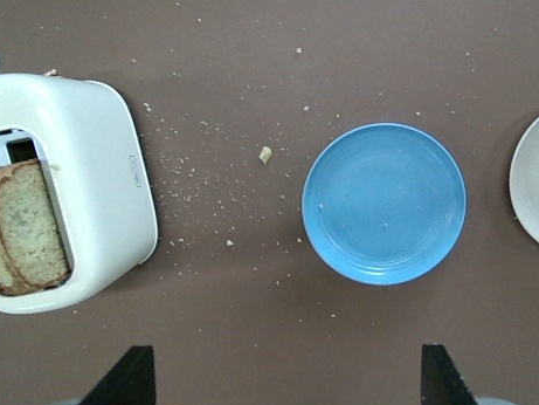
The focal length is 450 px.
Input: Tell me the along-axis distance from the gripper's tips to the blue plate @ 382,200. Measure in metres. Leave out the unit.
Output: 0.400
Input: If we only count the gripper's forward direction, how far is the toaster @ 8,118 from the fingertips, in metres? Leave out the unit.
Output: 0.241
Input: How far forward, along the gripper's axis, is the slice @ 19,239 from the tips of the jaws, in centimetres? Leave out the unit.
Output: 20.2
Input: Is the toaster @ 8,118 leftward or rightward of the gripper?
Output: left
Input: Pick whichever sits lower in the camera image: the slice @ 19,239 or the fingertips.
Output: the fingertips
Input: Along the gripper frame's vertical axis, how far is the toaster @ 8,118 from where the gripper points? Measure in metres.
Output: up by 0.098
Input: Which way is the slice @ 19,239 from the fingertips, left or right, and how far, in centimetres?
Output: left by 23.4
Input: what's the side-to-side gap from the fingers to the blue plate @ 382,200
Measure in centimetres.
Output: right by 8.9
